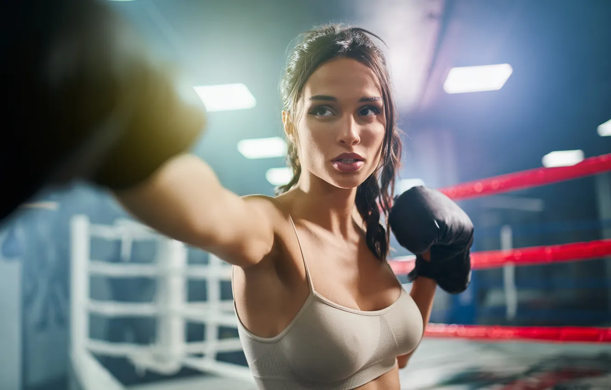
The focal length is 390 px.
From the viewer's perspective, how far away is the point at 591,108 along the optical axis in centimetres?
473

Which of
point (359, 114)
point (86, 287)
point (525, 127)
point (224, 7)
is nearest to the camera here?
point (359, 114)

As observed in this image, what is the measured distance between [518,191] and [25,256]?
21.3 feet

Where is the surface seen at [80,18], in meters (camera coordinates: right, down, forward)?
(-0.12, -0.10, 0.21)

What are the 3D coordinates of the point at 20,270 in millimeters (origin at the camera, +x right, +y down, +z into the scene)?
(-1922, 509, 2605)

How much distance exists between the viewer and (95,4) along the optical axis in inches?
8.5

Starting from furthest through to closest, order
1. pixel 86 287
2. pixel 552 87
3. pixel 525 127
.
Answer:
pixel 525 127 > pixel 552 87 > pixel 86 287

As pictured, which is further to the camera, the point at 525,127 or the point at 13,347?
the point at 525,127

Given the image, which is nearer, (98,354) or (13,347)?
(13,347)

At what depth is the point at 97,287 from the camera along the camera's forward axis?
350 cm

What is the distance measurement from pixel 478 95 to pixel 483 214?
2057mm

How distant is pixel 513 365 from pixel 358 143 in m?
2.42

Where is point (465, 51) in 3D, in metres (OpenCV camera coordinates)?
(1.63, -1.46, 3.93)

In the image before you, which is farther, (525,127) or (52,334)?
(525,127)

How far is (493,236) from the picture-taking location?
6188 mm

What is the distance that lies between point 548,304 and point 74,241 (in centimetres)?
557

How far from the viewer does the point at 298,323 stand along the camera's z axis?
2.05 feet

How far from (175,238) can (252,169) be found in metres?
8.20

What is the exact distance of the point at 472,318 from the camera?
390 centimetres

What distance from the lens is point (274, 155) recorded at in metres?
7.70

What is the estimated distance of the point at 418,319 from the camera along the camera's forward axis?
2.62 ft

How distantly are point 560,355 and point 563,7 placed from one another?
2.85m

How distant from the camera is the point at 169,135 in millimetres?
243
